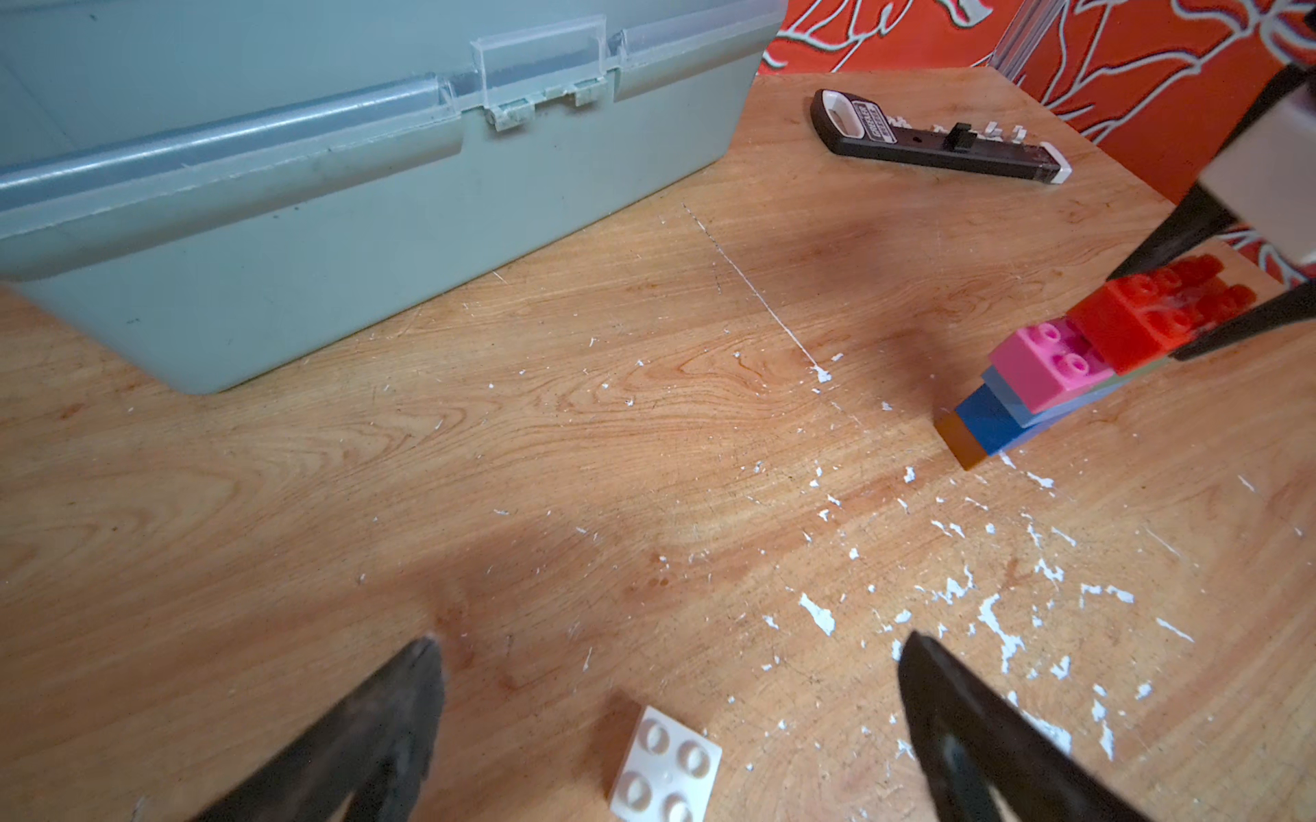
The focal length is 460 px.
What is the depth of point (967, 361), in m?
0.33
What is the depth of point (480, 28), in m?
0.20
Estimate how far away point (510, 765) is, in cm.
17.6
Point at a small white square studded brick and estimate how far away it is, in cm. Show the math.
Position in the image: (665, 764)
Opposite edges: (625, 759), (712, 791)
Span in the image = √((712 − 625)² + (791 − 759)²) = 93 px
Real span ≈ 3.3 cm
Depth = focal length × real span ÷ span in the image = 460 × 3.3 ÷ 93 = 16.3 cm
